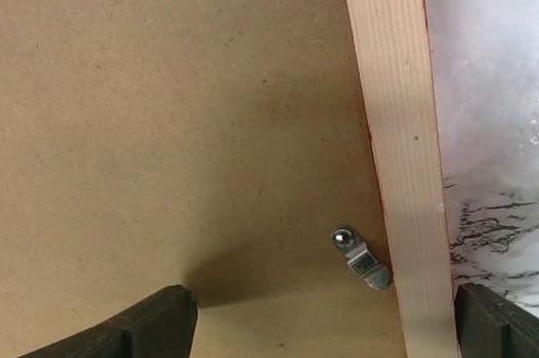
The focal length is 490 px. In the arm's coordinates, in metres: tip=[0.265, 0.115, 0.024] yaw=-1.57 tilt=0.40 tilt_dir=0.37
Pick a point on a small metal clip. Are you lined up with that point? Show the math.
Small metal clip: at (346, 240)
Where the gripper would land: (326, 288)
Gap right in the image ≈ 0.007 m
Gap up in the image ≈ 0.018 m
Image right, in the arm's axes = (cos(yaw), sin(yaw)) = (cos(-1.57), sin(-1.57)) = (0.001, -1.000)
Image up, in the arm's axes = (-sin(yaw), cos(yaw)) = (1.000, 0.001)
Move = gap right × image right + gap up × image up = 0.007 × (0.001, -1.000) + 0.018 × (1.000, 0.001) = (0.018, -0.007) m
Target = tip + move = (0.265, 0.115) + (0.018, -0.007) = (0.283, 0.108) m
Length of the move = √(0.018² + (-0.007)²) = 0.019 m
Lined up (within 0.02 m)? 0.019 < 0.02, so yes
